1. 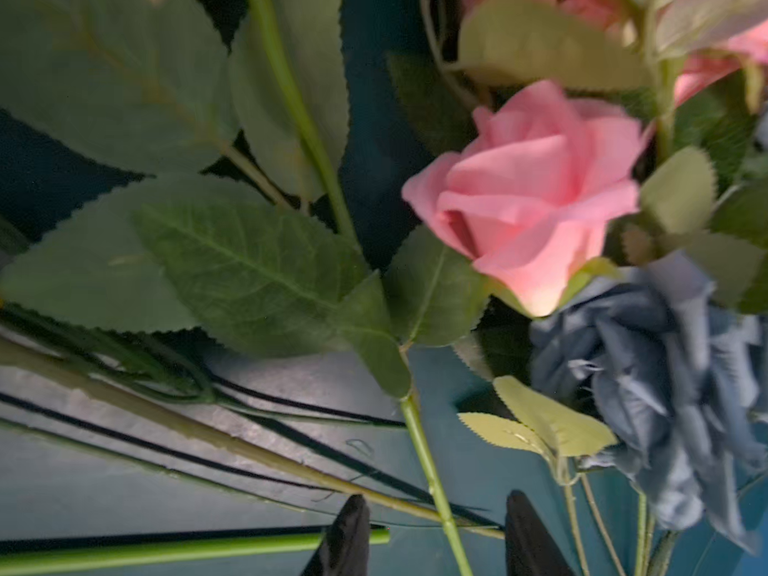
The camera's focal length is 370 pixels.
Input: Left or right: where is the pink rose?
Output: right
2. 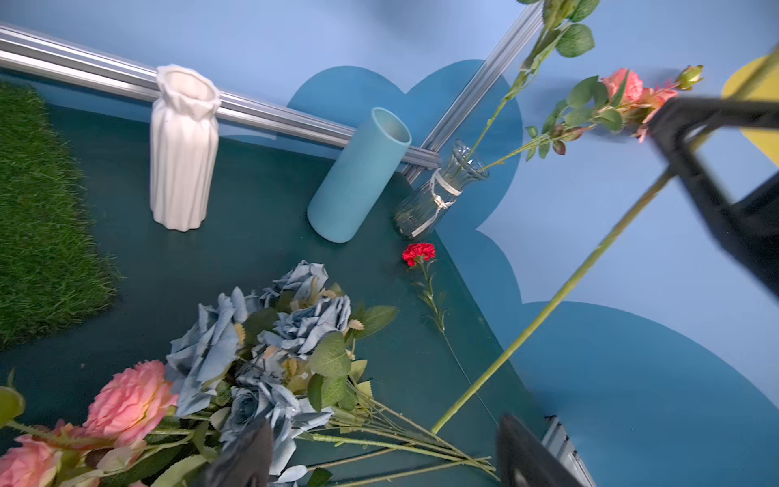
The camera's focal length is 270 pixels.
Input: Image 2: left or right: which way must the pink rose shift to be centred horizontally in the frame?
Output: right
